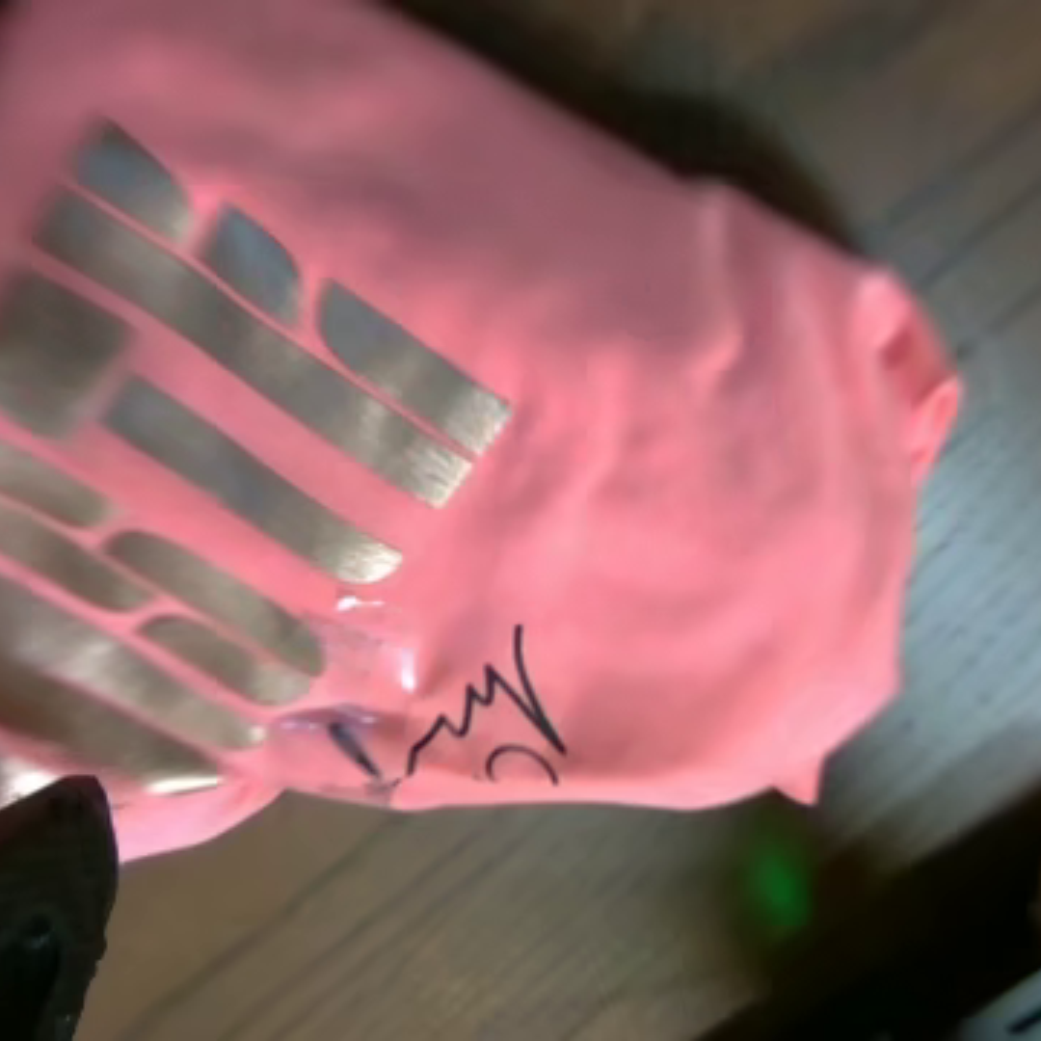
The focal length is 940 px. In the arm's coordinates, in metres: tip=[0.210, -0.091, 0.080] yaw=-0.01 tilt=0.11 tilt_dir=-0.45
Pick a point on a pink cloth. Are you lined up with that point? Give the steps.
Pink cloth: pixel (597, 452)
Going straight down, the gripper lands at: (546, 599)
Gap right in the picture ≈ 0.008 m
Gap up in the picture ≈ 0.022 m
Picture right, in the arm's axes = (cos(yaw), sin(yaw)) = (cos(-0.01), sin(-0.01)) = (1.000, -0.010)
Picture up, in the arm's axes = (-sin(yaw), cos(yaw)) = (0.010, 1.000)
Move = gap right × picture right + gap up × picture up = 0.008 × (1.000, -0.010) + 0.022 × (0.010, 1.000) = (0.008, 0.022) m
Goal = tip + move = (0.210, -0.091) + (0.008, 0.022) = (0.218, -0.069) m
Distance to move = √(0.008² + 0.022²) = 0.023 m
Lined up (within 0.02 m)? 0.023 ≥ 0.02, so no
